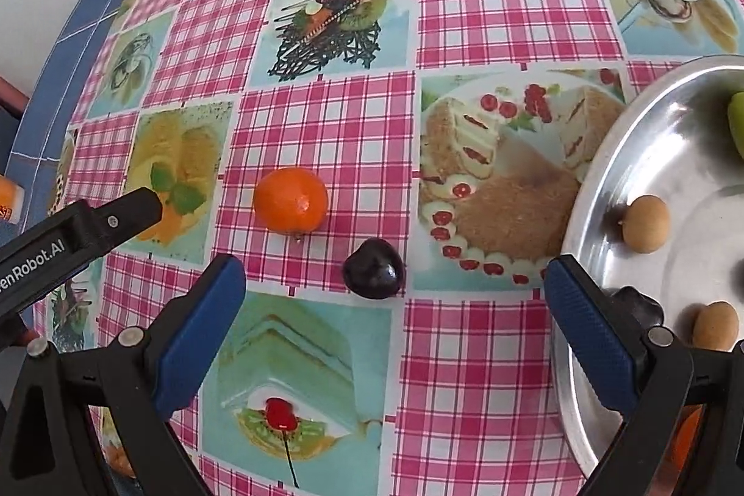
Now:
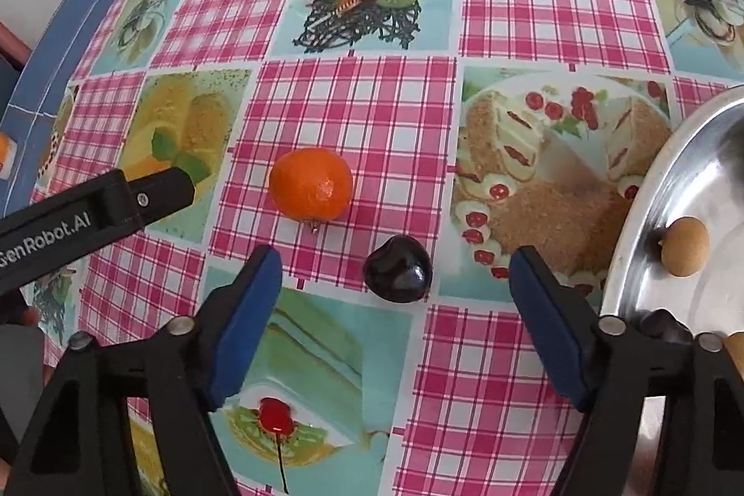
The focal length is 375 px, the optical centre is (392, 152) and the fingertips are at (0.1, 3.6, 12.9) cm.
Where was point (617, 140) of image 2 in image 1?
[571, 130]
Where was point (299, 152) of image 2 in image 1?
[278, 172]
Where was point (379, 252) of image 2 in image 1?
[354, 256]
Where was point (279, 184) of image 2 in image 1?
[261, 203]
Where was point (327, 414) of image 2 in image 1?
[325, 408]
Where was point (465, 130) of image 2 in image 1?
[426, 137]
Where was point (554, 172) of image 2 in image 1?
[512, 167]
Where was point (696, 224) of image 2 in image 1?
[654, 200]
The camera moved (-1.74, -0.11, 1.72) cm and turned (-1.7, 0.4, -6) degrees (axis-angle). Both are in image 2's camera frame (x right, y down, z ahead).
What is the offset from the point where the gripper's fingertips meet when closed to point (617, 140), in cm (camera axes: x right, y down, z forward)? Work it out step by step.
Same point in image 1: (571, 130)
Lens distortion: too large to triangulate
Estimated depth ≈ 15.6 cm
Right of the camera ≈ 10.8 cm
Down from the camera ≈ -0.6 cm
From the fingertips = (right, down, depth) - fingertips = (10.8, -0.6, 15.6) - (0.1, 3.6, 12.9) = (10.7, -4.2, 2.7) cm
Would closing now pinch that exact spot? no
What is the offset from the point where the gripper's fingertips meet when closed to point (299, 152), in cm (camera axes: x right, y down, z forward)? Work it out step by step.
Same point in image 1: (278, 172)
Lens distortion: too large to triangulate
Estimated depth ≈ 15.8 cm
Right of the camera = (x - centre x) · depth / focal length = (299 - 392) · 15.8 / 375 = -3.9 cm
Down from the camera = (y - centre y) · depth / focal length = (152 - 152) · 15.8 / 375 = 0.0 cm
From the fingertips = (right, down, depth) - fingertips = (-3.9, 0.0, 15.8) - (0.1, 3.6, 12.9) = (-4.0, -3.6, 2.9) cm
Would closing now pinch that exact spot? no
